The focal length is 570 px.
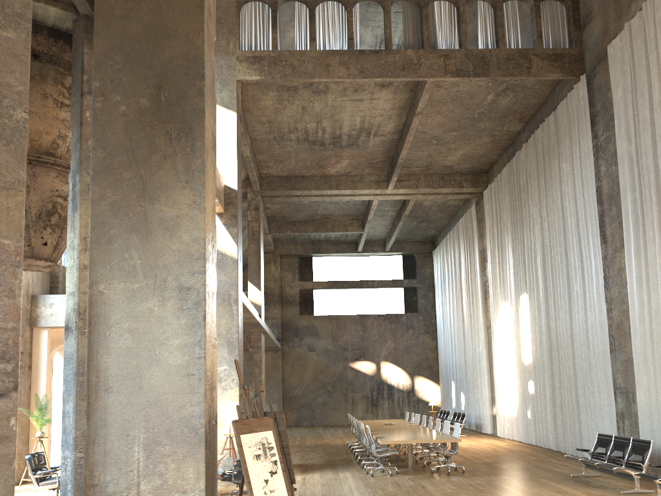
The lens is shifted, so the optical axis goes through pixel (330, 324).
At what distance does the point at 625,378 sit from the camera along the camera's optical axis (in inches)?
459

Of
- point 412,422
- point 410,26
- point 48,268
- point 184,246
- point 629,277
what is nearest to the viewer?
point 184,246

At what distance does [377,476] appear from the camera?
11583mm

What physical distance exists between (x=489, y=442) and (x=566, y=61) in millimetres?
10979

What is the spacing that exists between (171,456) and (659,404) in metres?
8.98

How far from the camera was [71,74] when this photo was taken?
7.33 m

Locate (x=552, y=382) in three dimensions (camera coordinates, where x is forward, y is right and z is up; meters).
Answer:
(14.78, 5.79, -1.49)

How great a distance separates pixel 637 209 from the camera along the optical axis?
10877mm

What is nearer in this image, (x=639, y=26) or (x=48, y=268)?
(x=48, y=268)

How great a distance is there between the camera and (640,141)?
10.6m

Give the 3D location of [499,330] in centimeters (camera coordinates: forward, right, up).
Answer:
(1890, 562, -21)

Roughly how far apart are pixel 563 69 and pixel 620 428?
8155 millimetres

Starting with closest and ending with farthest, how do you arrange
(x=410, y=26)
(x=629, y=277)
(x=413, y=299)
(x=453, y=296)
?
(x=629, y=277) < (x=410, y=26) < (x=453, y=296) < (x=413, y=299)

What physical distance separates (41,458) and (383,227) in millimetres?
20072

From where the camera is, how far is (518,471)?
38.6 ft

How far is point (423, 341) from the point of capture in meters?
29.1

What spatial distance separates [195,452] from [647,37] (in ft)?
35.4

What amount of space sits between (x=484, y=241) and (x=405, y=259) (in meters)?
8.91

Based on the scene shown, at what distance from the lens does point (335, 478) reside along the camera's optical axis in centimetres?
1156

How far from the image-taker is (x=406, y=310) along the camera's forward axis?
2930 cm

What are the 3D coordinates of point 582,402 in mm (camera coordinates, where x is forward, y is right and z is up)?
(13227, 5878, -1801)

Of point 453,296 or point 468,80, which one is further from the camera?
point 453,296

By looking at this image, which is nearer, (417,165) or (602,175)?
(602,175)
